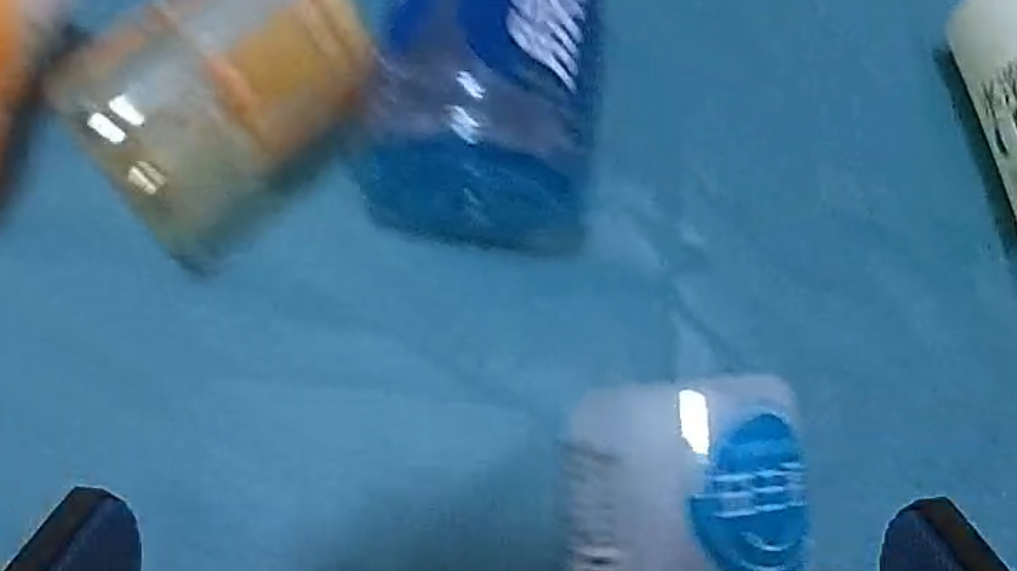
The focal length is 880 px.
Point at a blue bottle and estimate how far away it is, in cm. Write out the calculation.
Location: (486, 92)
Edge pixels: (384, 47), (599, 72)
Apparent span = √((599 − 384)² + (72 − 47)²) = 216 px
Real span ≈ 5.7 cm
Depth = focal length × real span / apparent span = 880 × 5.7 / 216 = 23.2 cm
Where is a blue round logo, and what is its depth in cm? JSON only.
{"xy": [747, 510], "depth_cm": 18.2}
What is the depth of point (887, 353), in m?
0.264
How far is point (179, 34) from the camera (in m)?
0.214
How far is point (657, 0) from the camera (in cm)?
29.8
